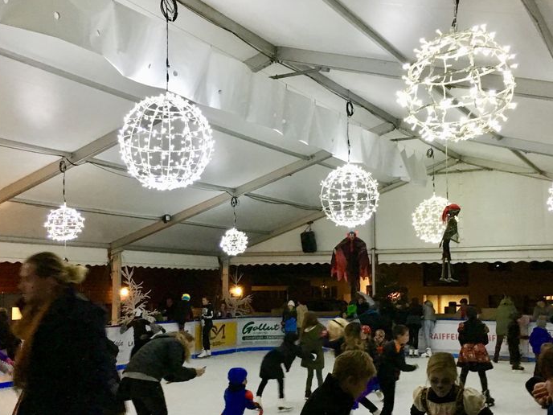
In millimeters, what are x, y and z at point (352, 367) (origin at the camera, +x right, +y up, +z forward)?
(272, -575, 1920)

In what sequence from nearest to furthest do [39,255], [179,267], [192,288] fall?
[39,255] < [179,267] < [192,288]

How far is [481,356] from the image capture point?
590 cm

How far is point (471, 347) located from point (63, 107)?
537 centimetres

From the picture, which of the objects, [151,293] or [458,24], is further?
[151,293]

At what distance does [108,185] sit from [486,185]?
27.5 feet

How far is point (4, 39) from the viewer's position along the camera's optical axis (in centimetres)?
497

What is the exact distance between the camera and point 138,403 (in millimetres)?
3825

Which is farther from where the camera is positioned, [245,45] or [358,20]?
[245,45]

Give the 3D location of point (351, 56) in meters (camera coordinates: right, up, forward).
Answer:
(0.71, 1.41, 5.22)

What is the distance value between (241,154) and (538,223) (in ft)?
23.2

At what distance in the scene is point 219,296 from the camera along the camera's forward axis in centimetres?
1530

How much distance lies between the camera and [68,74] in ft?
18.7

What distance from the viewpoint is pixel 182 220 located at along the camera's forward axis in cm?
1145

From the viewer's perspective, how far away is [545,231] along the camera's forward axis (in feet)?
38.9

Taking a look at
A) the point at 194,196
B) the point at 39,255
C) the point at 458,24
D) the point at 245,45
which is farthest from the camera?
the point at 194,196

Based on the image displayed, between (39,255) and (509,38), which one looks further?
(509,38)

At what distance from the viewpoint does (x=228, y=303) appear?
13614mm

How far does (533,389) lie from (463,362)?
13.5 feet

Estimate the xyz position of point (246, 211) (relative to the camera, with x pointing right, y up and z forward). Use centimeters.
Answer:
(-68, -9, 1244)

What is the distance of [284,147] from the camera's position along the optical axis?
9248 mm

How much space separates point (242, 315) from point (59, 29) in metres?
10.3

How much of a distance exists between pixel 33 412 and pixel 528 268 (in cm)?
1584
